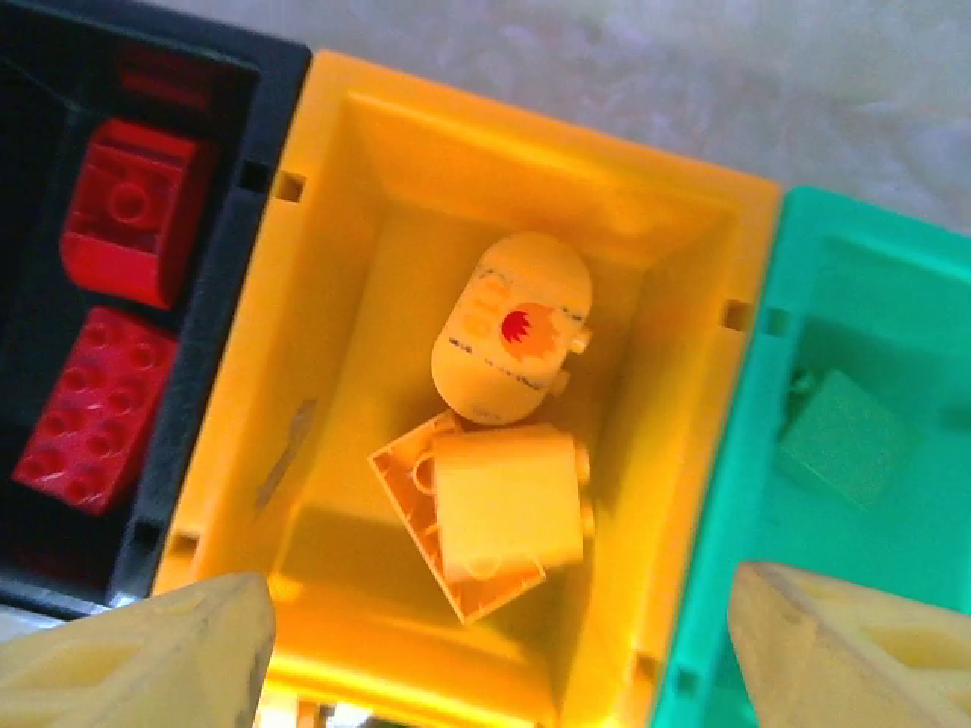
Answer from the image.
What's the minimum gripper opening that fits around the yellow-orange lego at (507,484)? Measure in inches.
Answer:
1.5 inches
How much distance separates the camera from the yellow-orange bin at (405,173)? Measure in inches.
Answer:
7.1 inches
